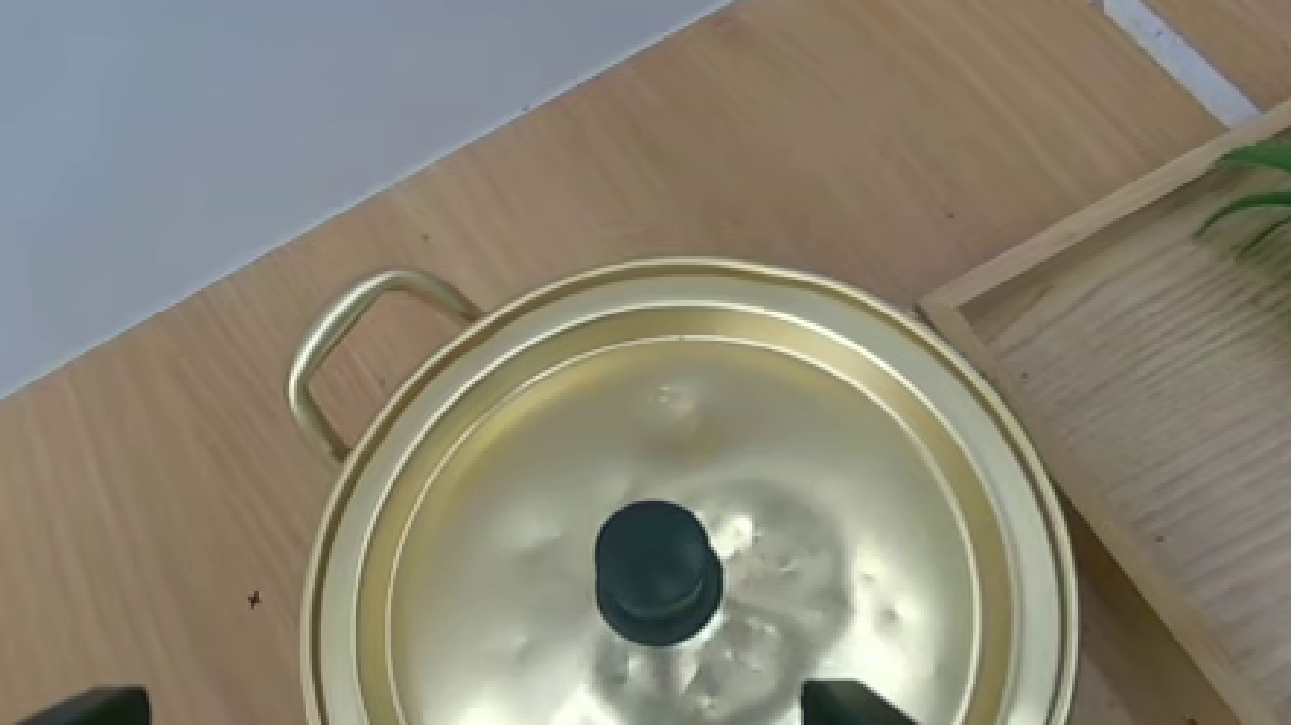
gripper opening for the black knob at x=657, y=566:
2.7 centimeters
the black knob at x=657, y=566 vs the wooden tray at x=1280, y=478 nearer:
The black knob
